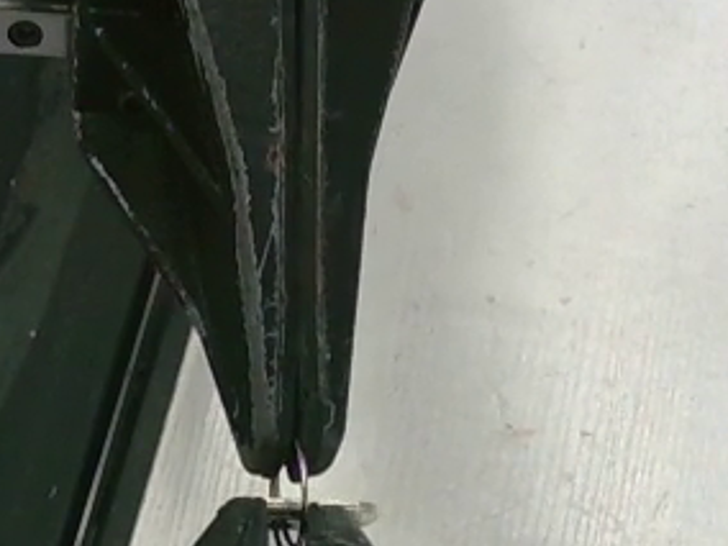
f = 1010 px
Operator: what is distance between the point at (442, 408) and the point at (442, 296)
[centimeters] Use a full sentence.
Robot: The straight-line distance between the point at (442, 408) and the point at (442, 296) is 4.4 cm.
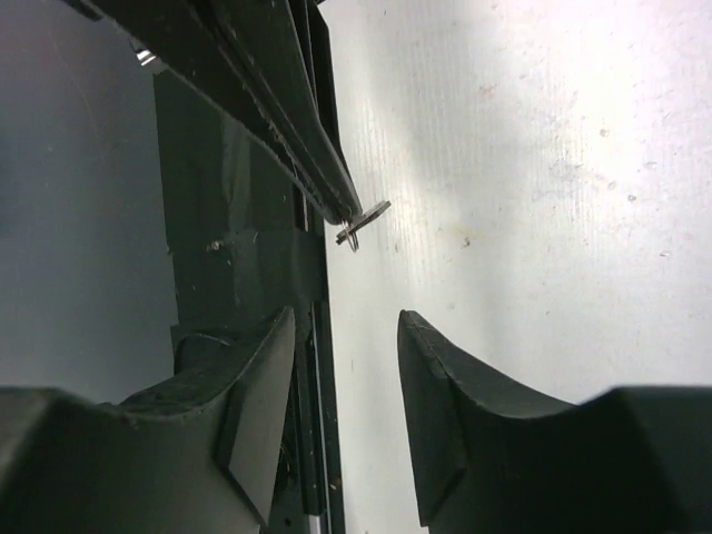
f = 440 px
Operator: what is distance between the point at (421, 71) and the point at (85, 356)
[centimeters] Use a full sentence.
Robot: The straight-line distance between the point at (421, 71) and the point at (85, 356) is 42.1 cm.
